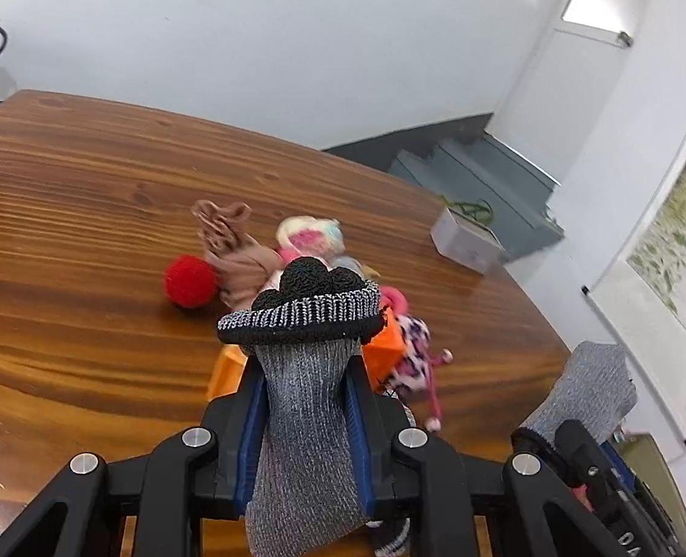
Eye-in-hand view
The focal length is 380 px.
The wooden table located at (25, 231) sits 9.5 inches from the camera.
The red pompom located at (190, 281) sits 10.3 inches from the camera.
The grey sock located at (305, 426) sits 4.1 inches from the camera.
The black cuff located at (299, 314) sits 4.1 inches from the camera.
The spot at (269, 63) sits 61.8 inches from the camera.
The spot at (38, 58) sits 44.8 inches from the camera.
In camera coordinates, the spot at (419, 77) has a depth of 70.5 inches.
